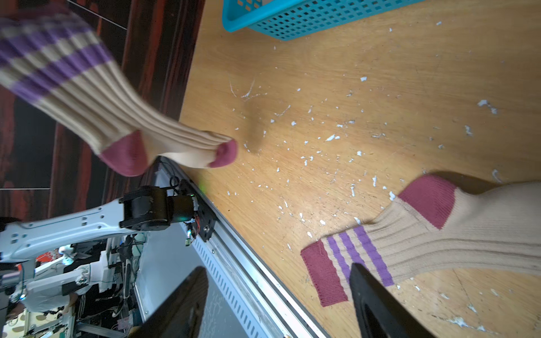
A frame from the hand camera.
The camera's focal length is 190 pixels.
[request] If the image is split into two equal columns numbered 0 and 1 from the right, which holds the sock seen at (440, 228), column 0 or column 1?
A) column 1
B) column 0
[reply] B
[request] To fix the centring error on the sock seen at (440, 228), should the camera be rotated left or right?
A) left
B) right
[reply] B
